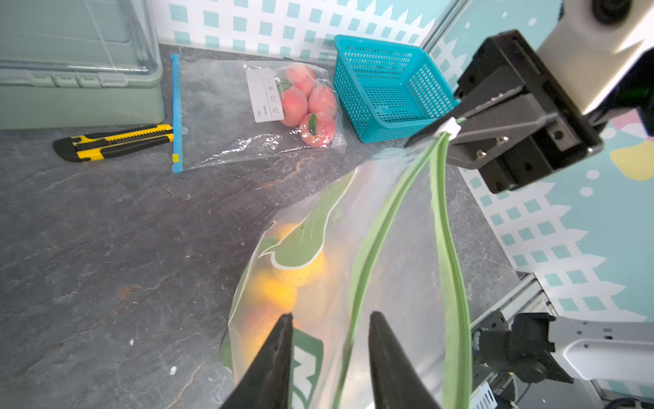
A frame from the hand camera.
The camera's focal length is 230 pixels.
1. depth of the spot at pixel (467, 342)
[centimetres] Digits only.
10.6
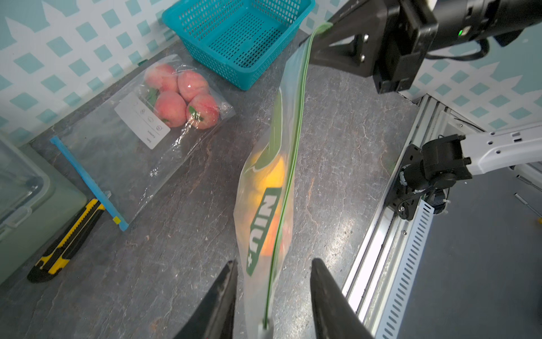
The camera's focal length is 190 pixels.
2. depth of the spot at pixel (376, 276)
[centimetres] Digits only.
40.6
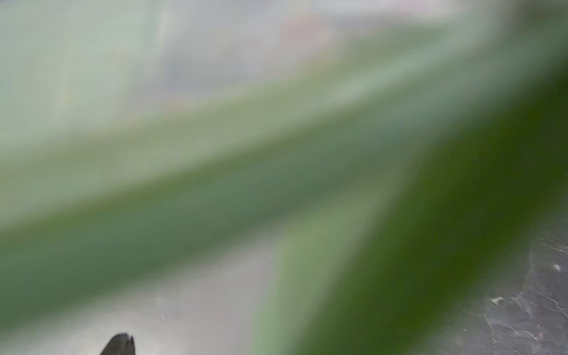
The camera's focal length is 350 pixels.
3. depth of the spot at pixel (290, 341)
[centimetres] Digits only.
36.7
